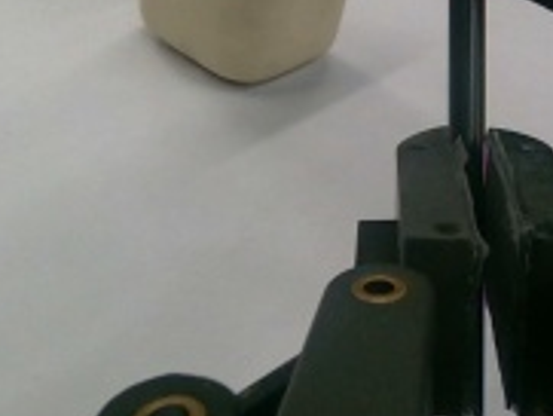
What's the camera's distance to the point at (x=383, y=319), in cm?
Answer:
6.8 centimetres.
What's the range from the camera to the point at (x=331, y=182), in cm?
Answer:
28.5 centimetres.
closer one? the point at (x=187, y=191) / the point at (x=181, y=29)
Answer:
The point at (x=187, y=191).
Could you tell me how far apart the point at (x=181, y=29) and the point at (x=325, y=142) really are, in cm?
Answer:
8.6 centimetres.
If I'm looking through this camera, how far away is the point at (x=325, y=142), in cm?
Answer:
30.5 centimetres.
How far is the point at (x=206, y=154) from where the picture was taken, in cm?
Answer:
28.7 centimetres.
